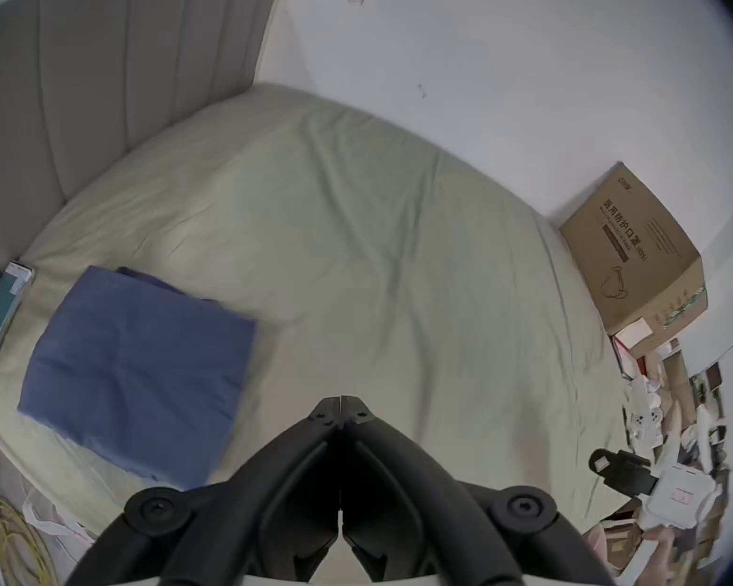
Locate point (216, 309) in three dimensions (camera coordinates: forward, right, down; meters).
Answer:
(0.235, -0.145, 0.017)

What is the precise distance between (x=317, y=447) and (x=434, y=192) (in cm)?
59.7

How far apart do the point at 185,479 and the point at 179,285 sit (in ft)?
0.615

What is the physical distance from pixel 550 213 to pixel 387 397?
1.291 metres

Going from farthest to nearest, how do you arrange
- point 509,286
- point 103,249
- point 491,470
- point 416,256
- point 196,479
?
point 509,286 → point 416,256 → point 491,470 → point 103,249 → point 196,479

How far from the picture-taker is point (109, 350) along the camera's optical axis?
0.530ft

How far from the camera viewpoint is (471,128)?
2.780 ft

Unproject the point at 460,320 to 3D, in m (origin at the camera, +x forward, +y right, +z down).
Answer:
(0.392, 0.143, 0.042)

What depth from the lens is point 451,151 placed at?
0.832 metres

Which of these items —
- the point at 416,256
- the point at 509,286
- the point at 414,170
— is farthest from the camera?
the point at 414,170

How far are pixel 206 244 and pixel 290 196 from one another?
5.85 inches

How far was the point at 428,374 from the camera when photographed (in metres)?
0.317

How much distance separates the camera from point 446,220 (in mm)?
527

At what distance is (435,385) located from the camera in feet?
1.025

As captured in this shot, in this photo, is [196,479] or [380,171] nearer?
[196,479]

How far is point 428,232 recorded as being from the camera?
47.2cm

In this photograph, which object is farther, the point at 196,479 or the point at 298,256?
the point at 298,256

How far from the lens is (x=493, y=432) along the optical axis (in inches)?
12.50

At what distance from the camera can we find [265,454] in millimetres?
66

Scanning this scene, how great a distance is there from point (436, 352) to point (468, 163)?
0.792 meters

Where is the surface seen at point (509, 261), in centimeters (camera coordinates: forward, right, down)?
(57.8, 33.7, -7.3)

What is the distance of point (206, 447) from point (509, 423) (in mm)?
389
